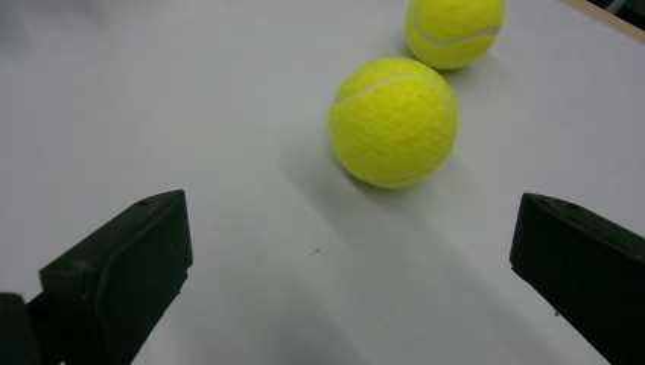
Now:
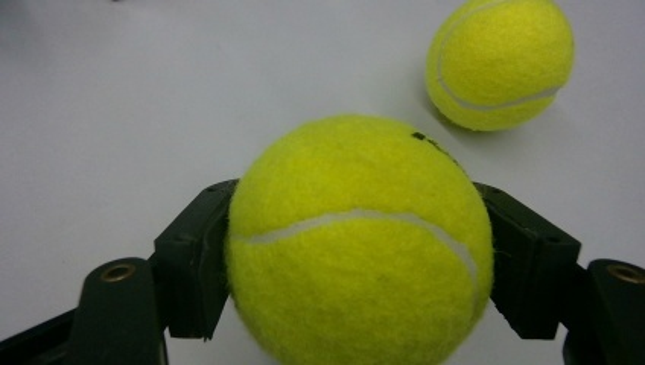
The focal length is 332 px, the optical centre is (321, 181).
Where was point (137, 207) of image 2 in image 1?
[197, 115]
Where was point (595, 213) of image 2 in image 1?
[531, 123]
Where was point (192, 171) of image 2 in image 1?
[237, 93]
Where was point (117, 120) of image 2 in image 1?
[173, 61]
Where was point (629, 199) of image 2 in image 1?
[552, 115]
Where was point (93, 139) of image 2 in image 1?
[155, 72]
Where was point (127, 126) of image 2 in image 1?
[181, 65]
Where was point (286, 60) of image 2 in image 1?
[299, 26]
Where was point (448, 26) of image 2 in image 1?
out of view
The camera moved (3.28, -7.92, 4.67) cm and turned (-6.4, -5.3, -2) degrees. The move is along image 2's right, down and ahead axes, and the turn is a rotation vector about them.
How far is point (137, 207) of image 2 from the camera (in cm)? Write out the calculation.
Match in image 1: (197, 115)
Lens distortion: small
Without the rotation = (197, 115) rotated by (6.4, 5.3, 2) degrees = (231, 74)
Parallax in y = 74 − 207 = -133 px
Pixels from centre = 74 − 181 = -107 px
Depth = (focal length × move down − pixels from centre × move ahead) ÷ parallax = (332 × (-7.92) − (-107) × 4.67) ÷ (-133) = (-2629.44 − (-499.69)) ÷ (-133) = -2129.75 ÷ (-133) = 16.0 cm
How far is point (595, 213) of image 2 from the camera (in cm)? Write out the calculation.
Match in image 1: (531, 123)
Lens distortion: small
Without the rotation = (531, 123) rotated by (6.4, 5.3, 2) degrees = (586, 87)
Parallax in y = 87 − 213 = -126 px
Pixels from centre = 87 − 181 = -94 px
Depth = (focal length × move down − pixels from centre × move ahead) ÷ parallax = (332 × (-7.92) − (-94) × 4.67) ÷ (-126) = (-2629.44 − (-438.98)) ÷ (-126) = -2190.46 ÷ (-126) = 17.4 cm
